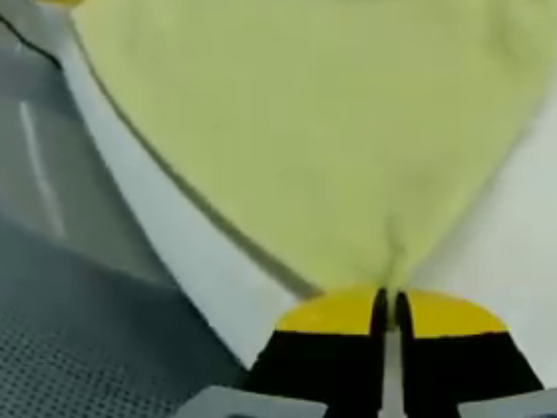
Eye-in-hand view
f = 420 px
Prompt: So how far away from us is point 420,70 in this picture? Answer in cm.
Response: approximately 15 centimetres

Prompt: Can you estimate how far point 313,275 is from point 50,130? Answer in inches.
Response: approximately 9 inches

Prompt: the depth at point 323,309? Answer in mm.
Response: approximately 105 millimetres

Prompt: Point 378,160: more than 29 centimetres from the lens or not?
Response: no

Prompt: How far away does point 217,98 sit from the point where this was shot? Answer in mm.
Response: approximately 201 millimetres

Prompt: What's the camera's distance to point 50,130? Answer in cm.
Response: approximately 28 centimetres

